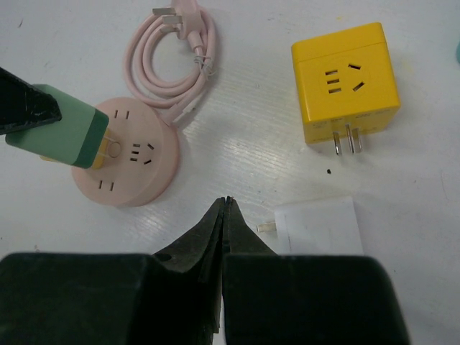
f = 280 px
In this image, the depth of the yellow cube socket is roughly 0.177 m.
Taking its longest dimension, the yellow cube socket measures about 0.087 m.
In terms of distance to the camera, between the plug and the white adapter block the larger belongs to the white adapter block.
